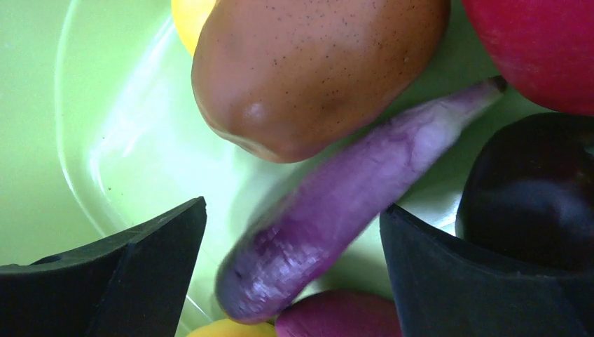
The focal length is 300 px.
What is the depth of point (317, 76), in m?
0.08
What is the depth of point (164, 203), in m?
0.20
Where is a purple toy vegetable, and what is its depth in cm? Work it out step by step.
Location: (289, 248)
Endpoints: (222, 308), (464, 89)
Apparent size = sqrt((464 - 222)^2 + (308 - 89)^2) = 326 px
Real size: about 13.9 cm
Depth = focal length * real size / apparent size = 300 * 13.9 / 326 = 12.8 cm
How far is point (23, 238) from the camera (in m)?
0.18
